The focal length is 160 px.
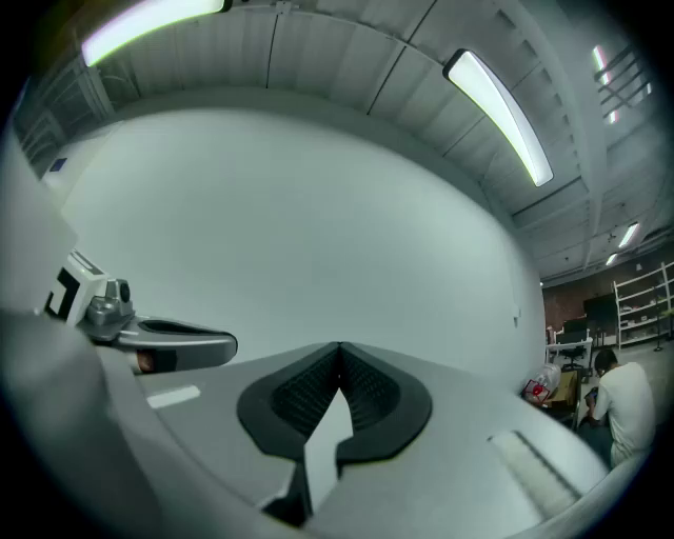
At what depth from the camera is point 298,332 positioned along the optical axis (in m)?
0.38

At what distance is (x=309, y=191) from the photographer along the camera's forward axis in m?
0.48

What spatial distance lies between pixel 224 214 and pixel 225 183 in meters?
0.12

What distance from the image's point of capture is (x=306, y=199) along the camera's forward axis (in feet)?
1.55

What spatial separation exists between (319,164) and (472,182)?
1190mm

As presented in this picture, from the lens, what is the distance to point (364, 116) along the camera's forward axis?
0.70 metres

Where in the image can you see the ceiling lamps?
[500, 117]

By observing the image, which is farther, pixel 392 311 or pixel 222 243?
pixel 392 311

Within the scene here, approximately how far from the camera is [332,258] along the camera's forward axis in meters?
0.46

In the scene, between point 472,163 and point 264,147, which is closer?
point 264,147

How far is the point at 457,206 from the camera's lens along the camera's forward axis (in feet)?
2.45

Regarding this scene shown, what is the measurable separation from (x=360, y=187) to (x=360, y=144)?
27.1 centimetres

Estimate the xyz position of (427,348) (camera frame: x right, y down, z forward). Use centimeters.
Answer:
(30.7, 30.7, 48.2)

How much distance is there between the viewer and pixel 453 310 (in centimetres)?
55.8

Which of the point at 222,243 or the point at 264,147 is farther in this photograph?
the point at 264,147

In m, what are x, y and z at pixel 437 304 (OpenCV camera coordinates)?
(0.368, 0.160, 0.538)

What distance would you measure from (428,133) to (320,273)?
3.647 feet

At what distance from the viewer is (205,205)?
1.213ft
